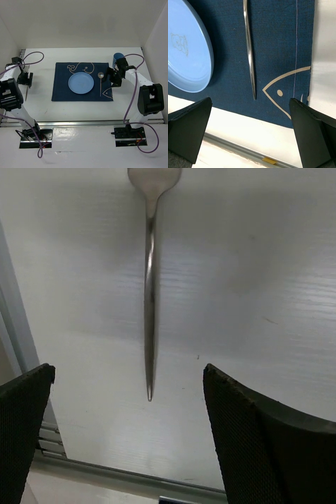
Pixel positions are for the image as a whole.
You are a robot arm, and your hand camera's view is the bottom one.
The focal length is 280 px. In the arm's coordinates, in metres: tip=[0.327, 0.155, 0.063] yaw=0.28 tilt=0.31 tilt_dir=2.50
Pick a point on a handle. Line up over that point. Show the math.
Handle: pixel (150, 306)
Spot straight below the gripper: (143, 316)
Error right in the picture ≈ 0.004 m
Error up in the picture ≈ 0.007 m
Picture right, in the arm's axes = (cos(yaw), sin(yaw)) = (cos(0.28), sin(0.28)) = (0.961, 0.276)
Picture up, in the arm's axes = (-sin(yaw), cos(yaw)) = (-0.276, 0.961)
Move = error right × picture right + error up × picture up = 0.004 × (0.961, 0.276) + 0.007 × (-0.276, 0.961) = (0.002, 0.008) m
New position = tip + move = (0.327, 0.155) + (0.002, 0.008) = (0.329, 0.163) m
Length of the move = √(0.002² + 0.008²) = 0.008 m
Lined up before the move (within 0.02 m)? 0.008 < 0.02, so yes
